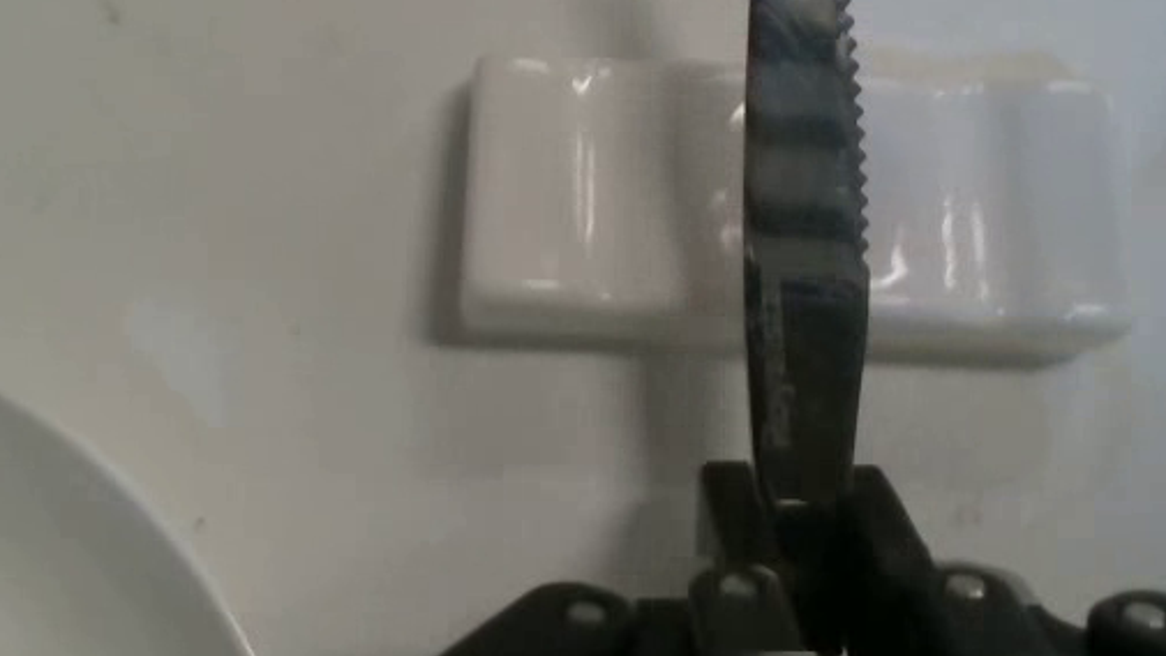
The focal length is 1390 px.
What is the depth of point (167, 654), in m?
0.188
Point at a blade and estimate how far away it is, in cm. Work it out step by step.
Location: (804, 142)
Edges: (747, 133), (860, 131)
Size in the image = √((860 − 747)² + (133 − 131)²) = 113 px
Actual size ≈ 1.3 cm
Depth = focal length × actual size ÷ size in the image = 1390 × 1.3 ÷ 113 = 16.0 cm
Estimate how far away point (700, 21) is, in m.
0.231
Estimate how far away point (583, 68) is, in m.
0.212
